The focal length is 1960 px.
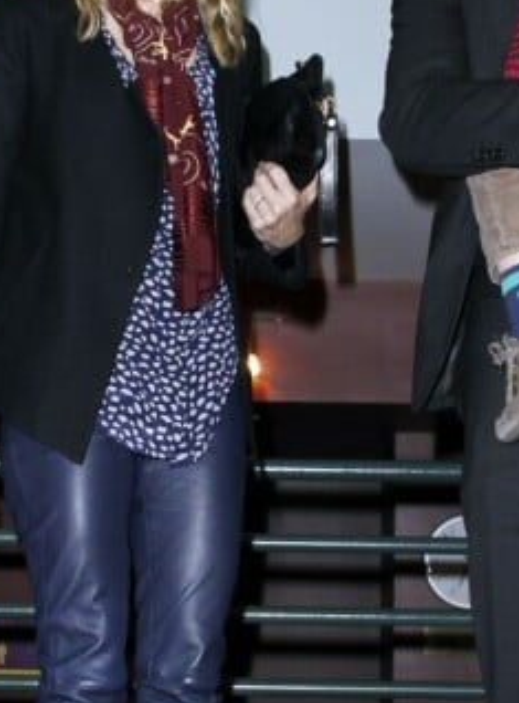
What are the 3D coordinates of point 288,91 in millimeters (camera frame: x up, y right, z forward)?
(312, 34, 2357)

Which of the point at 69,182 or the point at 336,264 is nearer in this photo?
the point at 69,182

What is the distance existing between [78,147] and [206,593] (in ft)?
1.80

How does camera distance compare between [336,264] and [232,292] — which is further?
[336,264]

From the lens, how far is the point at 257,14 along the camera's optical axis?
13.2ft

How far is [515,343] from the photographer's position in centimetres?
204

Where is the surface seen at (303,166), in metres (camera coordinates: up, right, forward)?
(0.22, 0.05, 2.37)

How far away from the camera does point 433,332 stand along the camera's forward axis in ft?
7.28

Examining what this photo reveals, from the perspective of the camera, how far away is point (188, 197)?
2.33m

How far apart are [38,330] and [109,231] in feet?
0.47

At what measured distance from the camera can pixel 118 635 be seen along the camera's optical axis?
2207mm

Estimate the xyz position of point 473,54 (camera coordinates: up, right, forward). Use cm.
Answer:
(34, 25, 227)

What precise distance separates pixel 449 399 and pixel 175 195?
0.40 m

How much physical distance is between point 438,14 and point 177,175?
360 mm

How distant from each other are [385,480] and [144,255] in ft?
4.50

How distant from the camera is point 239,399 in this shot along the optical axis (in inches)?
92.4

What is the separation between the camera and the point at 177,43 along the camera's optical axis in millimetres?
2417

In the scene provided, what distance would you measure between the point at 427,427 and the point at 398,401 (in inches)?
32.4

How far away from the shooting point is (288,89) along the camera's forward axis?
2.36m

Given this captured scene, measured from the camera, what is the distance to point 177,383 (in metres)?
2.28
